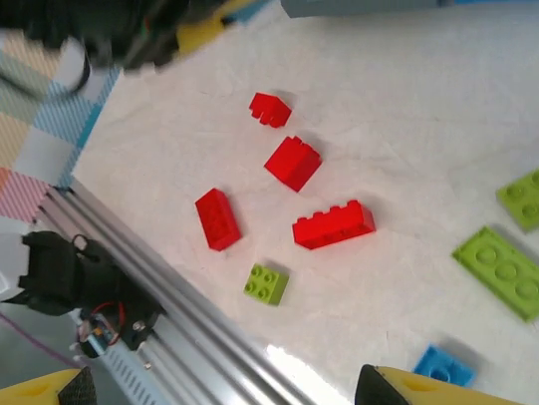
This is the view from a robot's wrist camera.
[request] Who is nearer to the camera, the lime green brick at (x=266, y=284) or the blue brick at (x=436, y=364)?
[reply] The blue brick.
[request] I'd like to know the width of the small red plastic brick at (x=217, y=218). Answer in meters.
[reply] Around 0.036 m, I'd say.
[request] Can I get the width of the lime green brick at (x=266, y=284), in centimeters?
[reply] About 3.6 cm across.
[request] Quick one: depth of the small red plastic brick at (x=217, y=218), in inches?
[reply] Looks like 16.8 in.
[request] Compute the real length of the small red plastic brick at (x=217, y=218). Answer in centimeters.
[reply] Approximately 6.7 cm.
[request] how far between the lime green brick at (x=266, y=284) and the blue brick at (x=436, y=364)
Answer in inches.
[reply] About 6.0 in, straight-line.
